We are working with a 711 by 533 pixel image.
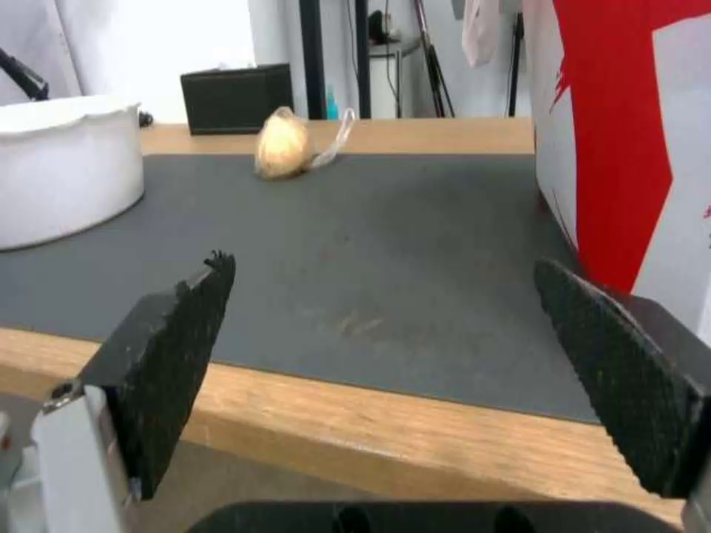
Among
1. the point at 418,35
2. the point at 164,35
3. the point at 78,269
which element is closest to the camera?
the point at 78,269

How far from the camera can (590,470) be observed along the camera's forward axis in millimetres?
167

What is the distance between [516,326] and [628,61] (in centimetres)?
12.7

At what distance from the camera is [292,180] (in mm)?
491

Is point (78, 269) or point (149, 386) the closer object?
point (149, 386)

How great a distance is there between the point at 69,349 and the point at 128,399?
0.817 ft

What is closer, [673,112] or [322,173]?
[673,112]

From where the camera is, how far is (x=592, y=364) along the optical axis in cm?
9.5

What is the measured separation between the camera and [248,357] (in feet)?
0.77

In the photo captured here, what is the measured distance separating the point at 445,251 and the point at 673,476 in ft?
0.82

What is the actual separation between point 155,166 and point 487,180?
0.53m

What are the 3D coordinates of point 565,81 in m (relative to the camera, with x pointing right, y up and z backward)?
(0.123, 0.079, -0.209)

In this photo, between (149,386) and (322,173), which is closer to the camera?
(149,386)

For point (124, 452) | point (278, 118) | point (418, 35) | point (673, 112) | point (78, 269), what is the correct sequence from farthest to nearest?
point (418, 35) > point (278, 118) > point (78, 269) > point (673, 112) > point (124, 452)

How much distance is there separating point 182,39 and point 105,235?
0.61m

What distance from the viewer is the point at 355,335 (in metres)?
0.24

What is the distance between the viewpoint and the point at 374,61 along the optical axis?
5.889 feet

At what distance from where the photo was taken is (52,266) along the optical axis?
0.35 m

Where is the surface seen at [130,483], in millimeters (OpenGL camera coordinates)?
(-46, -34, -73)

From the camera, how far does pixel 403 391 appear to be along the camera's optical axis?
20.7cm

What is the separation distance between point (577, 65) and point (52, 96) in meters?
1.23

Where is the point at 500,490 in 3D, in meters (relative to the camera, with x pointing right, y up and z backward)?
(0.067, -0.080, -0.165)

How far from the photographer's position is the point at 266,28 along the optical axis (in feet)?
2.89
